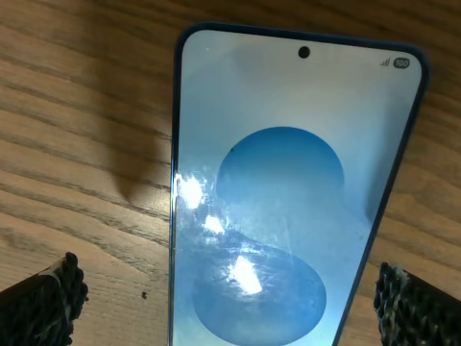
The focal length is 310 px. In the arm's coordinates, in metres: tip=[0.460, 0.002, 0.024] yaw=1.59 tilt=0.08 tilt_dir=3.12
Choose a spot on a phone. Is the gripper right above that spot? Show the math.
Phone: at (292, 192)
Going straight down, the gripper lands at: (229, 241)
Offset right in the picture ≈ 0.021 m
Offset up in the picture ≈ 0.021 m
Picture right, in the arm's axes = (cos(yaw), sin(yaw)) = (cos(1.59), sin(1.59)) = (-0.019, 1.000)
Picture up, in the arm's axes = (-sin(yaw), cos(yaw)) = (-1.000, -0.019)
Move = offset right * picture right + offset up * picture up = 0.021 * (-0.019, 1.000) + 0.021 * (-1.000, -0.019) = (-0.021, 0.021) m
Goal = tip + move = (0.460, 0.002) + (-0.021, 0.021) = (0.439, 0.023) m
Length of the move = sqrt((-0.021)^2 + 0.021^2) = 0.030 m
Lined up (within 0.02 m)? 0.030 >= 0.02, so no
